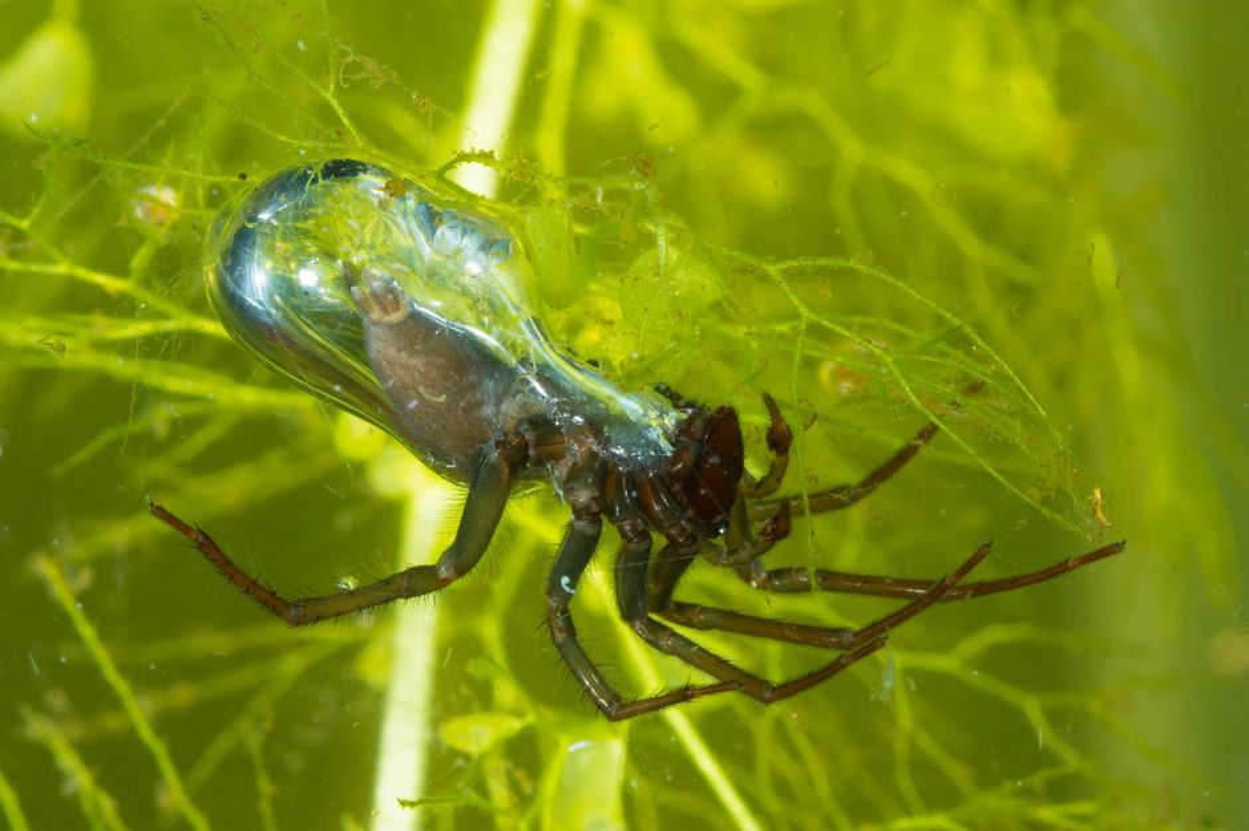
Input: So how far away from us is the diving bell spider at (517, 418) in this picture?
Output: 0.045 metres
